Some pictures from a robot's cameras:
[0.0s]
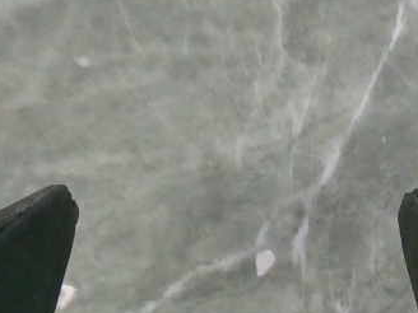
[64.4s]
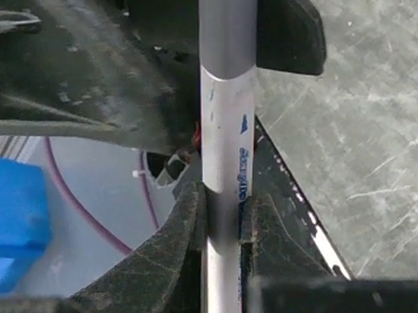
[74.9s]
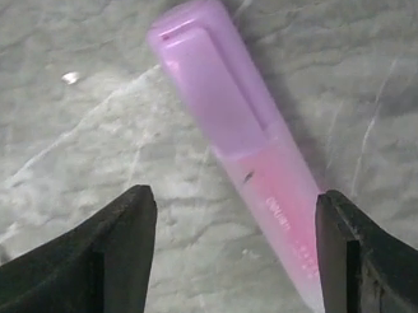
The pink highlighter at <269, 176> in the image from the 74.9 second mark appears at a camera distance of 0.166 m.
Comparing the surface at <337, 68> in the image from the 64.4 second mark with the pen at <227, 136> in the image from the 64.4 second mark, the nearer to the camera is the pen at <227, 136> in the image from the 64.4 second mark.
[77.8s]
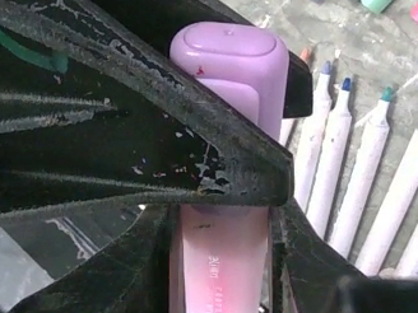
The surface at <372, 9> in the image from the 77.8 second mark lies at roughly 0.269 m from the camera.
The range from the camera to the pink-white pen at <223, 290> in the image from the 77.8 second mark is 0.161 m.
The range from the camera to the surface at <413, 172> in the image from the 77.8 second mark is 0.276 m.
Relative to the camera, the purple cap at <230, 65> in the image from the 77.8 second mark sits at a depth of 0.110 m.
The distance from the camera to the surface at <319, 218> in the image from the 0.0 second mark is 0.233 m.
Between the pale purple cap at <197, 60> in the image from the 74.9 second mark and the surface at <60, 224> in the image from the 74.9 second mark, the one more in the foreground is the pale purple cap at <197, 60> in the image from the 74.9 second mark.
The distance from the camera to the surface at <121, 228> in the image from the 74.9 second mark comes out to 0.117 m.
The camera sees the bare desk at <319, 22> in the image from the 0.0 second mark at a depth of 0.289 m.
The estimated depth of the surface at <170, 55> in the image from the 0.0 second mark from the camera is 0.279 m.
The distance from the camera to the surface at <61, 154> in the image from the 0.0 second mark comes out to 0.251 m.
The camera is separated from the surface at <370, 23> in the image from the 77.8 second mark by 0.280 m.
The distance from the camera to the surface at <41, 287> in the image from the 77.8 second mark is 0.483 m.
